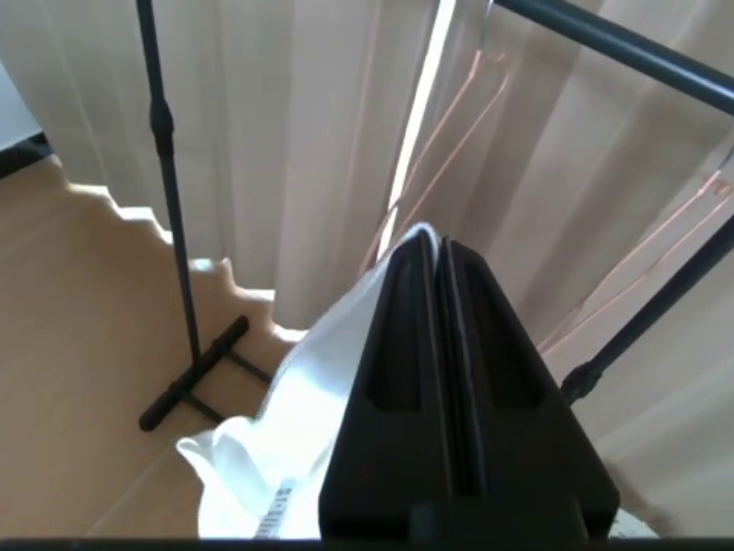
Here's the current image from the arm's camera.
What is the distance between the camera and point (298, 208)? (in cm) 112.3 cm.
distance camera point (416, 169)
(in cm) 88.2 cm.
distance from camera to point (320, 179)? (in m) 1.051 m.
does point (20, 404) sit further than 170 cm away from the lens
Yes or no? No.
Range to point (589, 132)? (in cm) 68.3 cm.
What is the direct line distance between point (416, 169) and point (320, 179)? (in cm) 25.0 cm.
